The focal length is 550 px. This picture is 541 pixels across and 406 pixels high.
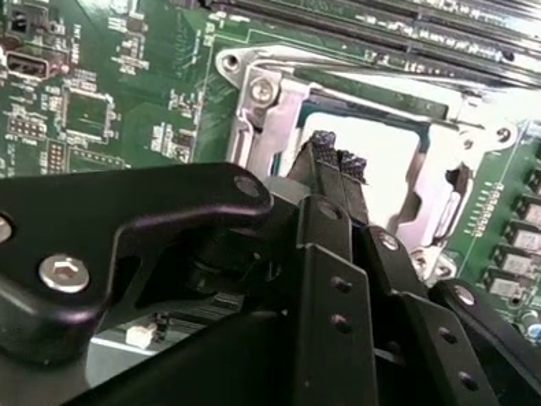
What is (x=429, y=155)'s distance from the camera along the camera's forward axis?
176 mm

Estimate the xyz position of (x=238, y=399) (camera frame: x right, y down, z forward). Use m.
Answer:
(-0.004, 0.025, 0.070)

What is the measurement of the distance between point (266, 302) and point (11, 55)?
0.123 metres

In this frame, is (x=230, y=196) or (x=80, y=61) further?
(x=80, y=61)

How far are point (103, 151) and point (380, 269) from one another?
122mm

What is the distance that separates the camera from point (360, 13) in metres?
0.166

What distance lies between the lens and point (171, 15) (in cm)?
17.4

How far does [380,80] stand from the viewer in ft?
0.575

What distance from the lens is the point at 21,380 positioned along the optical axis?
0.068 m

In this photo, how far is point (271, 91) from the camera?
0.175m

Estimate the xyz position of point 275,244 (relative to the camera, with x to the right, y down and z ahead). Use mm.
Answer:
(1, 9, 112)

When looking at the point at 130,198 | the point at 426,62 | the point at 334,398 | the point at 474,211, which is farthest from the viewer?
the point at 474,211

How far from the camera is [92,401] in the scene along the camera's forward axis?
6.2 cm

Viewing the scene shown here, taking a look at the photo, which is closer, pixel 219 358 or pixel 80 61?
pixel 219 358

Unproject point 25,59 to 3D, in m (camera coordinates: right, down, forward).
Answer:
(-0.076, -0.044, 0.170)

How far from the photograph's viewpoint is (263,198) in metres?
0.113

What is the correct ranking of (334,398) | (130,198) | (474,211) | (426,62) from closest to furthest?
(334,398), (130,198), (426,62), (474,211)

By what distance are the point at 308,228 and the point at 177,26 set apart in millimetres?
98

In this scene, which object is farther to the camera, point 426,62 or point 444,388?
point 426,62

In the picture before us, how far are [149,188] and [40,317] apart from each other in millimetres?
35

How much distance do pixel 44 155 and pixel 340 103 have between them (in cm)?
10.7

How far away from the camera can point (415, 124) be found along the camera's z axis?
174 millimetres

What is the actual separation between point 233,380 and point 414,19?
0.132 metres
